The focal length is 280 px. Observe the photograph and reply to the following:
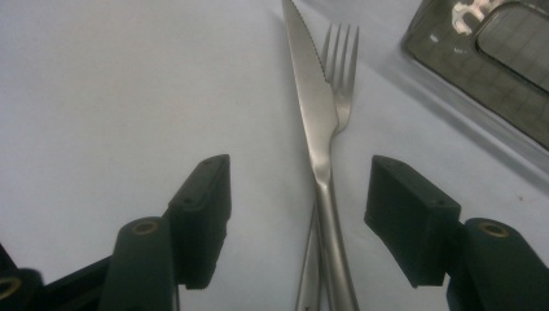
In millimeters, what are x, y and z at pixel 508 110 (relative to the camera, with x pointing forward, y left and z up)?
(158, -133, 25)

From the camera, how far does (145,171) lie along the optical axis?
0.169 metres

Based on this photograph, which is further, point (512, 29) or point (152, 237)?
point (512, 29)

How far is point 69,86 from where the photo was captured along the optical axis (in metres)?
0.189

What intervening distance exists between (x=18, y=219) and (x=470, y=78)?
0.275 meters

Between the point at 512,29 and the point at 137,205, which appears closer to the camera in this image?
the point at 512,29

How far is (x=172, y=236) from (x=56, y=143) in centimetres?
15.9

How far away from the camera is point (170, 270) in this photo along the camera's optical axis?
54mm

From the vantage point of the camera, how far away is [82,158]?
0.174 meters

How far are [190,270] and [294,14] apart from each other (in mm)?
164

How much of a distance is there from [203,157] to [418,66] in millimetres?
148

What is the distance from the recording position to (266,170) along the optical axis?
0.166 metres

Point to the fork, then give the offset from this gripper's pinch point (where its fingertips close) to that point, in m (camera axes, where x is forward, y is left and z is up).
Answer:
(342, 58), offset (0.073, -0.036, 0.070)

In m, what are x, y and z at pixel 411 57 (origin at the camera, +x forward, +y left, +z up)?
(0.182, -0.089, 0.064)

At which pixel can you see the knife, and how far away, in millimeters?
(316,117), 165 millimeters

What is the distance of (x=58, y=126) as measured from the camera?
0.181m

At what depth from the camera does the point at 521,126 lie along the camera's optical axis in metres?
0.160

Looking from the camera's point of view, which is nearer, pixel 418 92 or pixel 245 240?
pixel 245 240

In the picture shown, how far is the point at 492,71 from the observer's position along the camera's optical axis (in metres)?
0.148
